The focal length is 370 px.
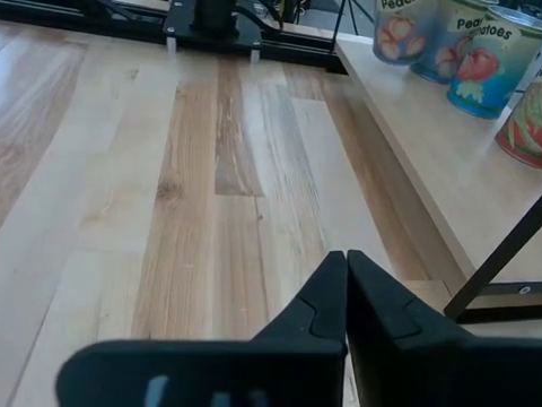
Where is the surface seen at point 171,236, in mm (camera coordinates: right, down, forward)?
(-68, 23, 261)

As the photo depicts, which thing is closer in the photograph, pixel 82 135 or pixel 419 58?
pixel 82 135

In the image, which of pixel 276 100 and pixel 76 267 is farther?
pixel 276 100

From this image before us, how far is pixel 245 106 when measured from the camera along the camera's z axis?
0.411 m

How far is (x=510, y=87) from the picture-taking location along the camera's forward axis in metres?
0.369

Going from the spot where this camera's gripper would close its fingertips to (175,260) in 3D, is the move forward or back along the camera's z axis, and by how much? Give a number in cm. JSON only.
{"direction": "forward", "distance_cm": 14.0}

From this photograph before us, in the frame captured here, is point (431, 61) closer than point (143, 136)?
No

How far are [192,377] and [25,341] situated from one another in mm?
206

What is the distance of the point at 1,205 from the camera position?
0.854 feet

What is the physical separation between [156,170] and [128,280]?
0.357 ft

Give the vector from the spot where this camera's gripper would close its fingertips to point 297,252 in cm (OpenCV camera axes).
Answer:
(-0.1, 1.6, 16.0)

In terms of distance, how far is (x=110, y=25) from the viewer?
475mm

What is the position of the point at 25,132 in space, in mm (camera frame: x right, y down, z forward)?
(-200, -58, 319)

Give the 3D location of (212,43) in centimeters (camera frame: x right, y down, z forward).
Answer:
(-7.3, -20.5, 48.1)

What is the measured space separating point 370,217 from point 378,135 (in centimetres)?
14.7

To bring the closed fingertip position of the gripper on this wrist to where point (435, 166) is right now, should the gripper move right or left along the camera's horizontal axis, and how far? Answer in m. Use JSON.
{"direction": "right", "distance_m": 0.119}

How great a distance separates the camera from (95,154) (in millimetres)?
313

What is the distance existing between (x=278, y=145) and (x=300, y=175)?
50mm

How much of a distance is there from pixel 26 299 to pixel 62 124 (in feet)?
0.579

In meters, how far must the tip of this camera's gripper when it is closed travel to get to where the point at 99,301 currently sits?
0.166

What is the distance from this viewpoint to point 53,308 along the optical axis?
0.212 meters

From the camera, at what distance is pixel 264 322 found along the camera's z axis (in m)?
0.223

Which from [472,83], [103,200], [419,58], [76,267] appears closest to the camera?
[76,267]

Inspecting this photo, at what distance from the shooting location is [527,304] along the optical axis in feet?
0.851

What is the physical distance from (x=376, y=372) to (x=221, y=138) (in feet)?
1.027

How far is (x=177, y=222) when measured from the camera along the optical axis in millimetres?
272

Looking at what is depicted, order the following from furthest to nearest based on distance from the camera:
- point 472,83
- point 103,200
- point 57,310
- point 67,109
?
1. point 472,83
2. point 67,109
3. point 103,200
4. point 57,310
